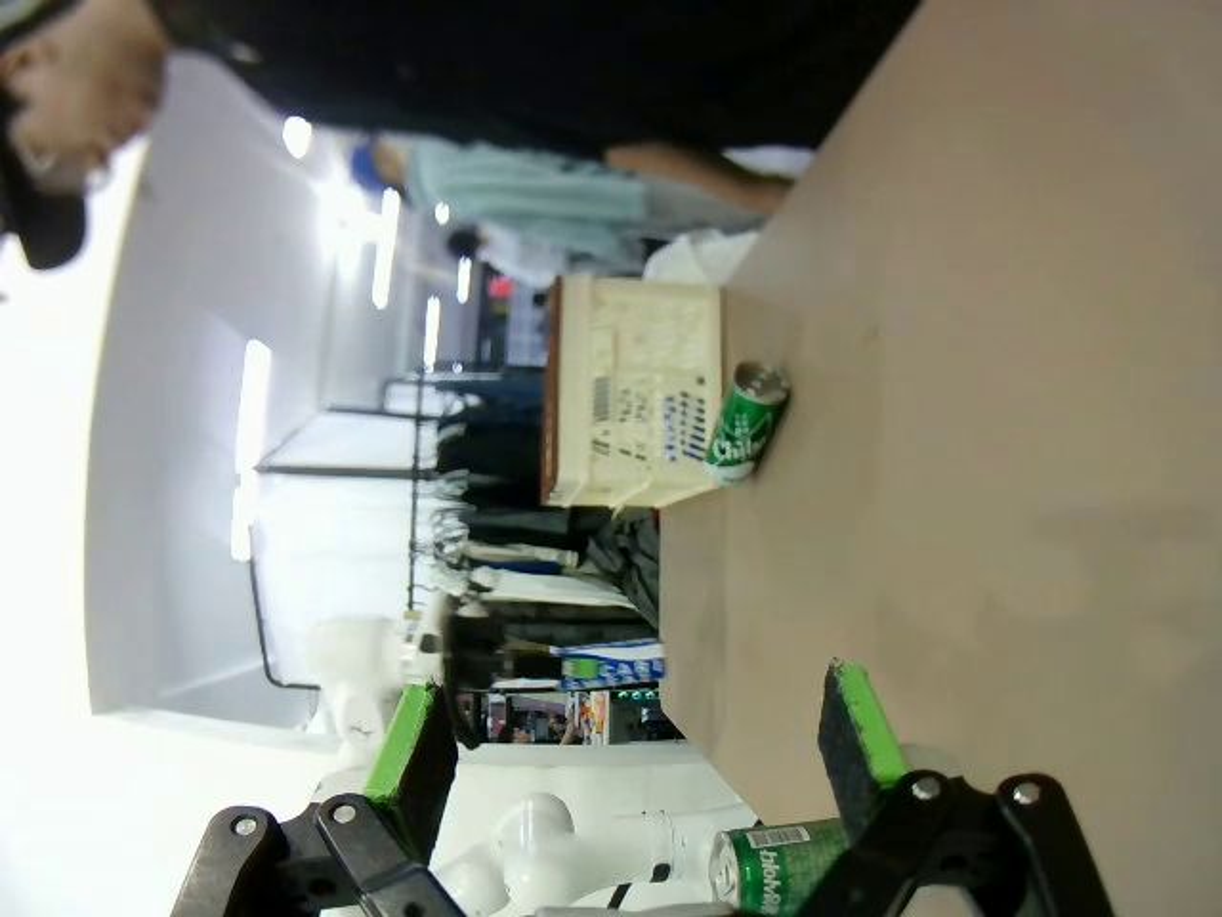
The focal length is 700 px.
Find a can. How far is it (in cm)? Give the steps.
Position in the image: (753, 409)
Opposite edges: (721, 416), (771, 433)
Size in the image = √((771 − 721)² + (433 − 416)²) = 53 px
Real size ≈ 5.1 cm
Depth = focal length × real size ÷ size in the image = 700 × 5.1 ÷ 53 = 67.4 cm
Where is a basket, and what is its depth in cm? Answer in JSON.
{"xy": [634, 371], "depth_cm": 81.1}
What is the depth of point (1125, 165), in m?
0.215
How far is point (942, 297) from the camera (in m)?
0.371
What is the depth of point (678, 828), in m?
0.937
